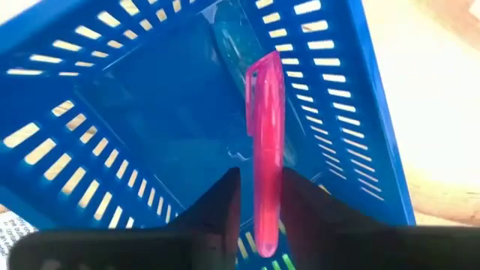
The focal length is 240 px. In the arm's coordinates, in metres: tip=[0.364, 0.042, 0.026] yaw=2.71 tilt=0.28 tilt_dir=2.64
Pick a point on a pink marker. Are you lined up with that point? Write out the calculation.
Pink marker: at (267, 150)
Going straight down, the gripper lands at: (261, 177)
Error right in the image ≈ -0.001 m
Error up in the image ≈ 0.017 m
Image right, in the arm's axes = (cos(yaw), sin(yaw)) = (cos(2.71), sin(2.71)) = (-0.908, 0.418)
Image up, in the arm's axes = (-sin(yaw), cos(yaw)) = (-0.418, -0.908)
Move = error right × image right + error up × image up = -0.001 × (-0.908, 0.418) + 0.017 × (-0.418, -0.908) = (-0.006, -0.016) m
Target = tip + move = (0.364, 0.042) + (-0.006, -0.016) = (0.358, 0.026) m
Length of the move = √((-0.006)² + (-0.016)²) = 0.017 m
Lined up (within 0.02 m)? 0.017 < 0.02, so yes
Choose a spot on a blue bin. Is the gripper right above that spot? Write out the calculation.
Blue bin: at (150, 112)
Going straight down, the gripper lands at: (261, 177)
Error right in the image ≈ -0.046 m
Error up in the image ≈ 0.023 m
Image right, in the arm's axes = (cos(yaw), sin(yaw)) = (cos(2.71), sin(2.71)) = (-0.908, 0.418)
Image up, in the arm's axes = (-sin(yaw), cos(yaw)) = (-0.418, -0.908)
Move = error right × image right + error up × image up = -0.046 × (-0.908, 0.418) + 0.023 × (-0.418, -0.908) = (0.032, -0.040) m
Target = tip + move = (0.364, 0.042) + (0.032, -0.040) = (0.396, 0.002) m
Length of the move = √(0.032² + (-0.040)²) = 0.051 m
Lined up (within 0.02 m)? 0.051 ≥ 0.02, so no
